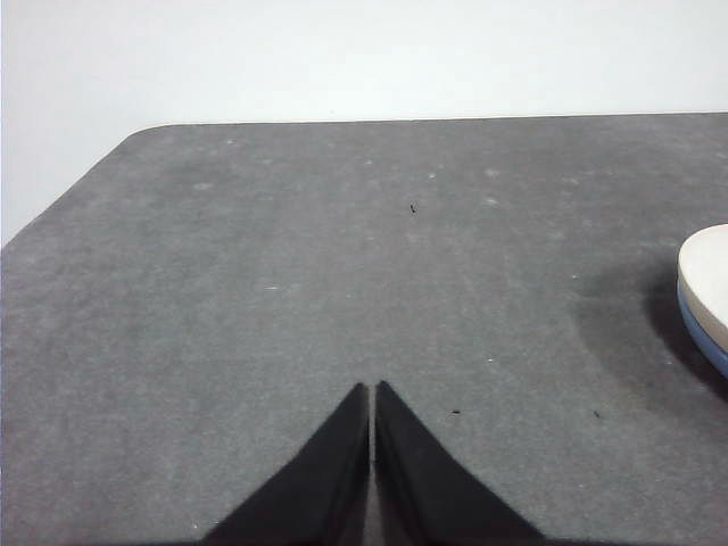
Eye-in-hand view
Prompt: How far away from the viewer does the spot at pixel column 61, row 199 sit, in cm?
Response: 49.9 centimetres

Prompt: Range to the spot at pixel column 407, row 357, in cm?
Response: 30.7 centimetres

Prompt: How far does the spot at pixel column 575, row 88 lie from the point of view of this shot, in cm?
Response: 69.3 centimetres

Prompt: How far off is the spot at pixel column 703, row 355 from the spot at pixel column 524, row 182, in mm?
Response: 262 millimetres

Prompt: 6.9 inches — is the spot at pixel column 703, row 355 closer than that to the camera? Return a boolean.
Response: False

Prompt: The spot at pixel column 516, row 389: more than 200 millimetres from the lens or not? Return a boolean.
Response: True

